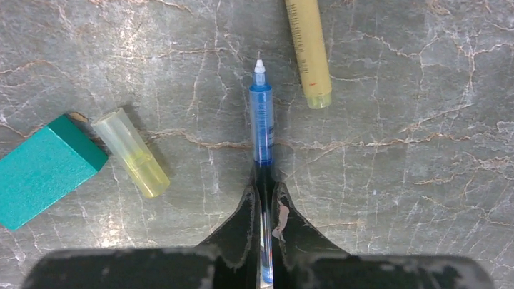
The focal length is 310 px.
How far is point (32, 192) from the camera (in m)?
0.122
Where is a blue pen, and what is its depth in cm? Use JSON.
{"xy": [260, 90], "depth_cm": 12.0}
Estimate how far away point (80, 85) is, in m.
0.119
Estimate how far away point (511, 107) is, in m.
0.149
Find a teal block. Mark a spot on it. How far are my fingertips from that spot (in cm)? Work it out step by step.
Where the fingertips would meet: at (267, 191), depth: about 14.9 cm
Teal block: at (57, 159), depth: about 11.8 cm
Ahead = object depth - fingertip depth = 11.8 - 14.9 = -3.1 cm
Right of the fingertips: about -8.0 cm
Down from the fingertips: about -1.6 cm
Distance = sqrt(ahead^2 + right^2 + down^2) = sqrt((-3.1)^2 + (-8.0)^2 + (-1.6)^2) = 8.7 cm
